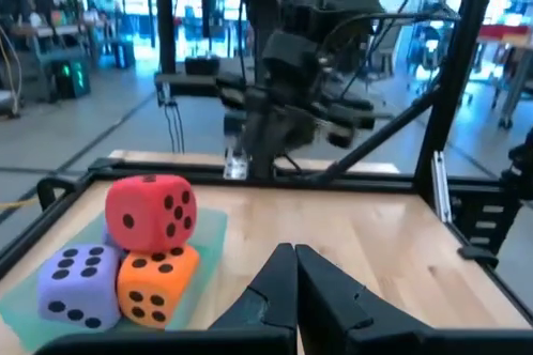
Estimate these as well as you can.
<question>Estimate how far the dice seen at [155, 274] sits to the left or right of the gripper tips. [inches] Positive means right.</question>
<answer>-5.0</answer>
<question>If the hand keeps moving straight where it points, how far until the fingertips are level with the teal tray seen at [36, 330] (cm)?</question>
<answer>17.6</answer>
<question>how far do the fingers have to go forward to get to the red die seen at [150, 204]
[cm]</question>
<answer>25.0</answer>
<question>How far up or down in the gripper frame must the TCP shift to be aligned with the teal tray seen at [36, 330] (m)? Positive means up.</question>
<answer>-0.186</answer>
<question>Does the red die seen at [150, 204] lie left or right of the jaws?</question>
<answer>left</answer>
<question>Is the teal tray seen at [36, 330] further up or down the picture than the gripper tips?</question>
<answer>down</answer>
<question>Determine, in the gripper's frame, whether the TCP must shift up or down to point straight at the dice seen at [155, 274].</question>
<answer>down</answer>
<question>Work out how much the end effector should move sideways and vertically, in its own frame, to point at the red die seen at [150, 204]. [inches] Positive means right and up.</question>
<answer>-5.2, -3.2</answer>
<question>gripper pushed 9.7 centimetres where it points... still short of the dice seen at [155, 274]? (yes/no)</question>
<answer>yes</answer>
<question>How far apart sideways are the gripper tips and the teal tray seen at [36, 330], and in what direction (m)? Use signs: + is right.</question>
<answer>-0.233</answer>
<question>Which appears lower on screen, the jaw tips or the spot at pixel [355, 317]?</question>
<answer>the spot at pixel [355, 317]</answer>
